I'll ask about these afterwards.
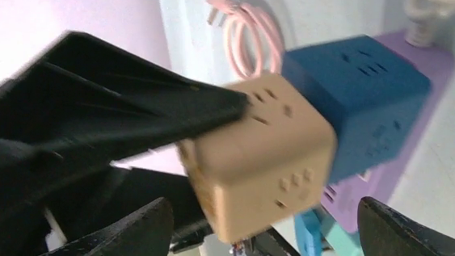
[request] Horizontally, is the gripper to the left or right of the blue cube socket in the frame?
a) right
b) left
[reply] b
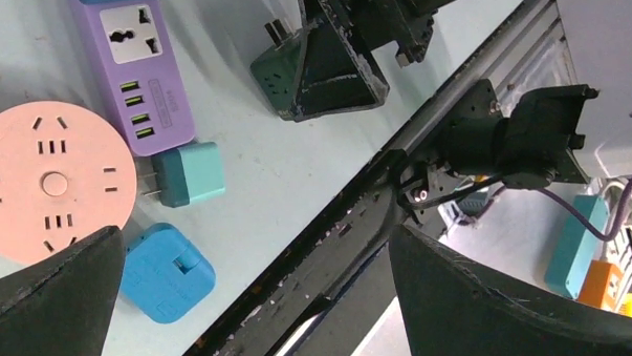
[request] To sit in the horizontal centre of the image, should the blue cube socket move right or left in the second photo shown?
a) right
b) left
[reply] a
